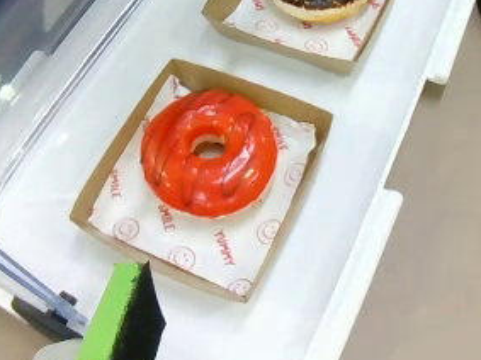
Would the gripper, opening to 0.2 metres, be wide enough for the red-glazed donut? Answer yes or no.
Answer:
yes
In the camera's frame, what displacement brings the brown cardboard holder at column 199, row 77 to where the red-glazed donut at column 203, row 187 is? Give left/right, up/down and forward/back. Report lengths in metres. No need to be exact.
Answer:
0.01 metres right, 0.07 metres down, 0.06 metres back
